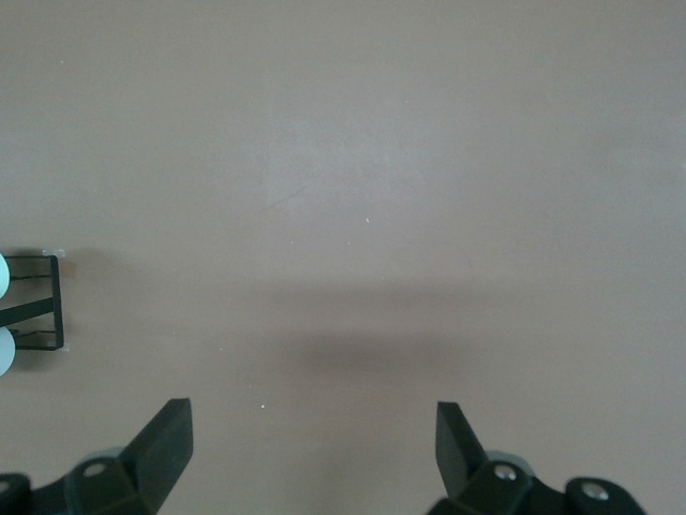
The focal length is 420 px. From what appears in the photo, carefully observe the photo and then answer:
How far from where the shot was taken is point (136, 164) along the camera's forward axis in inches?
21.70

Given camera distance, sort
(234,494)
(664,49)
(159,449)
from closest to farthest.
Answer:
(159,449) → (664,49) → (234,494)

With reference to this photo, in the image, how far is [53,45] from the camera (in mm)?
536

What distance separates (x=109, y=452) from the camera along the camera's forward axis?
598mm

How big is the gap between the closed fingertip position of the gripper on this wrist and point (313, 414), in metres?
0.452

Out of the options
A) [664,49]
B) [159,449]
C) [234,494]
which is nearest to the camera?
[159,449]

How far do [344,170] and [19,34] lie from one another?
45.6 cm

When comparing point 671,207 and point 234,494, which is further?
point 234,494

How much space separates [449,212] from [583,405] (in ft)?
1.083

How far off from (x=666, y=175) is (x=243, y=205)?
55.7 centimetres

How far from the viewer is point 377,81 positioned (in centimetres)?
53.2

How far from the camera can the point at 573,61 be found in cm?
52.4

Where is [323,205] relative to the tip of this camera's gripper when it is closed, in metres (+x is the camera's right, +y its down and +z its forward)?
(-0.019, -0.131, 0.388)

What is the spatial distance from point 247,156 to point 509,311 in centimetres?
41.0

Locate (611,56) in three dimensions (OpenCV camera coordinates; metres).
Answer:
(0.338, -0.258, 0.522)

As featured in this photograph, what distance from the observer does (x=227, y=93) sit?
53.8cm

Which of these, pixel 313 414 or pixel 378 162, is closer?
pixel 378 162

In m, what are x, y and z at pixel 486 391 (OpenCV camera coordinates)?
(0.196, 0.184, 0.576)

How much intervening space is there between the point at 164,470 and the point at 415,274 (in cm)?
45.9

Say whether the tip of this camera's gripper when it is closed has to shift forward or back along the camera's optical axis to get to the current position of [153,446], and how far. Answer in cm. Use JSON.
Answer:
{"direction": "back", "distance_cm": 4.5}

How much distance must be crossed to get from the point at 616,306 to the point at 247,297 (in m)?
0.503

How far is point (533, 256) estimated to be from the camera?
1.815 feet

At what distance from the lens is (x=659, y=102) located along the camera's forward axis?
52.7 cm

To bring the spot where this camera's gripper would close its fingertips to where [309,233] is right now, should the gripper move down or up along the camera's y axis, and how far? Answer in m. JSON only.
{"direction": "up", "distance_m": 0.094}

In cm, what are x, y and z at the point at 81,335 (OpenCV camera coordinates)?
(-37.2, 10.7, 58.0)

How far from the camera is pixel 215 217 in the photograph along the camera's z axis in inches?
21.93

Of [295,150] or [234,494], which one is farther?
[234,494]
